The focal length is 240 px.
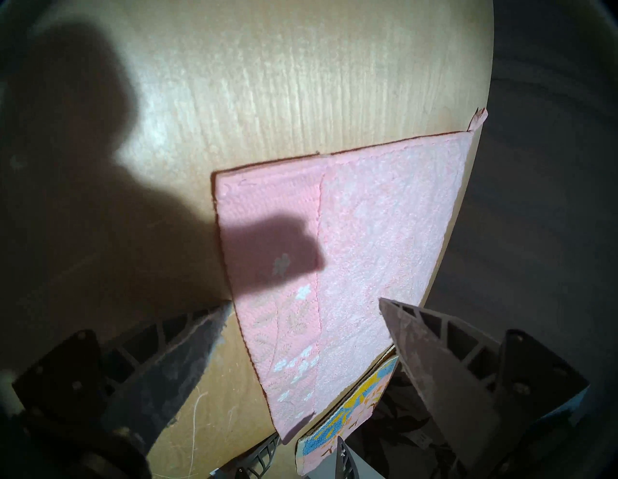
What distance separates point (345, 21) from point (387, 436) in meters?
1.649

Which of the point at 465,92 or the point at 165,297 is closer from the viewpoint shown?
the point at 165,297

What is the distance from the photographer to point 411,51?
134 mm

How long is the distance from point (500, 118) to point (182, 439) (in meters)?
1.059

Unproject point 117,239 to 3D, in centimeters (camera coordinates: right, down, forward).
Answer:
(-6.3, 0.0, 7.2)

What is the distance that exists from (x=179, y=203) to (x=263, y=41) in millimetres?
67

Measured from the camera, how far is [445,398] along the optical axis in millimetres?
65

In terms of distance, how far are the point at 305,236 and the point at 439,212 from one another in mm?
224

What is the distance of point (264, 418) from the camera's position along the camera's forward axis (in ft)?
0.670

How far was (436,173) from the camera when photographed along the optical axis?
22.1 cm

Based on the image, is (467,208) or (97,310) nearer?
(97,310)

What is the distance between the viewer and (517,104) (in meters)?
0.600

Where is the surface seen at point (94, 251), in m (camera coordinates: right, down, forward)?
(-0.069, 0.005, 0.068)

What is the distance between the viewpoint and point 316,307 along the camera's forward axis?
0.559 ft

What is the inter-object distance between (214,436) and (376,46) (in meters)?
0.288

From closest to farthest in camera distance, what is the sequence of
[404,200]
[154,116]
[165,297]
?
[154,116] → [165,297] → [404,200]

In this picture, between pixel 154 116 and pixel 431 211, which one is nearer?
pixel 154 116

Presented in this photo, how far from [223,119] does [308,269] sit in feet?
0.315

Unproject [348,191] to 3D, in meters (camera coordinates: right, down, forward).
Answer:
(0.026, -0.028, 0.141)

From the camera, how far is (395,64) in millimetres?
129

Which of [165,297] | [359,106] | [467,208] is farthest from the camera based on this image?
[467,208]

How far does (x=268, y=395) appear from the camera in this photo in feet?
0.571

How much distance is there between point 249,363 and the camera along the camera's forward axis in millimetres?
150
